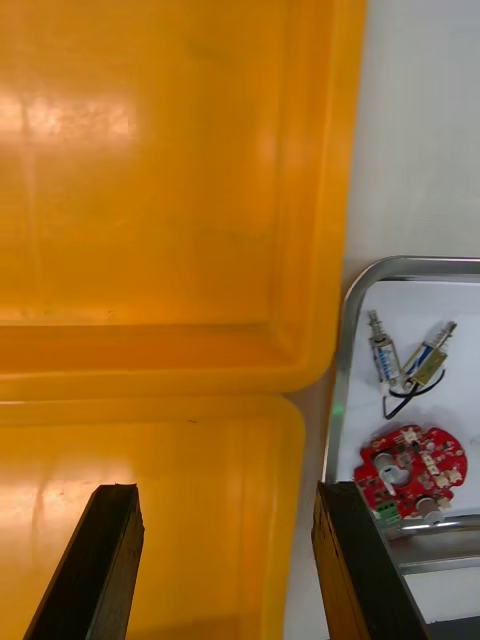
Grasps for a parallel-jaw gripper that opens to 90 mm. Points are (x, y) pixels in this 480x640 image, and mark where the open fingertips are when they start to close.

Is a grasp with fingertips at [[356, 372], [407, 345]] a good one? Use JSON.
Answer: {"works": true}

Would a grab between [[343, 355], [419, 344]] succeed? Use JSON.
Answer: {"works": false, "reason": "blocked"}

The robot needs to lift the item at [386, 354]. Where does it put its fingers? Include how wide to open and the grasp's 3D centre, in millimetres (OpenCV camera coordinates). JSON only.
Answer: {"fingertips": [[357, 364], [403, 340]], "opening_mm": 39, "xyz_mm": [112, 31, 292]}

